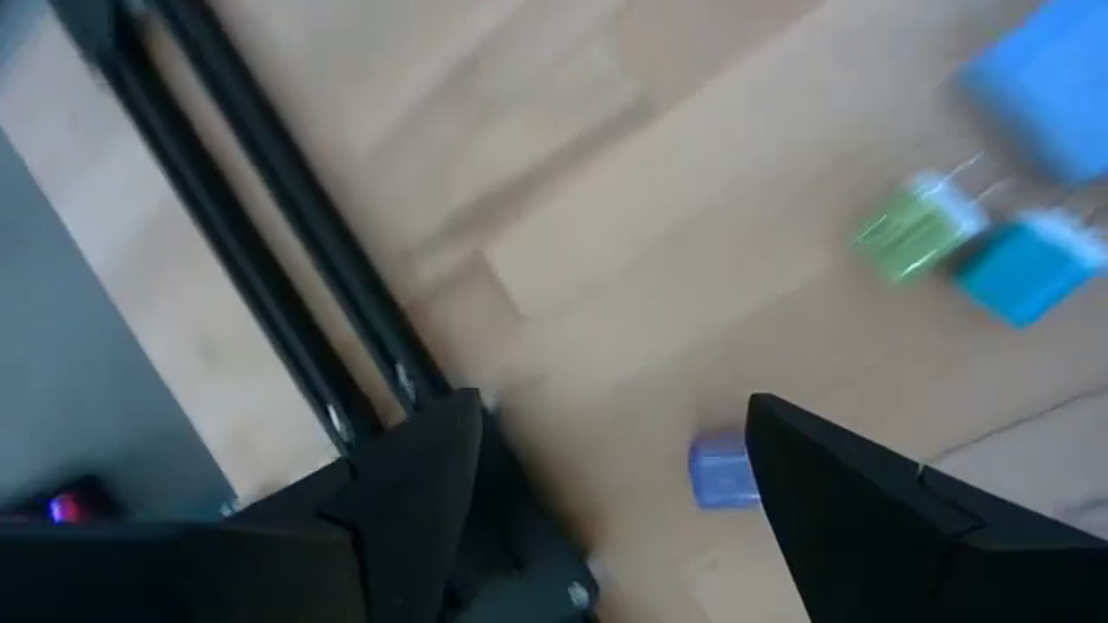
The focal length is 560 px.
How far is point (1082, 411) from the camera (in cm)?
22.1
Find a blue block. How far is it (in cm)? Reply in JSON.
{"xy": [1044, 253], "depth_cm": 19.0}
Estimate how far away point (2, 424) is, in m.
1.733
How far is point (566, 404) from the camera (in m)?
0.291
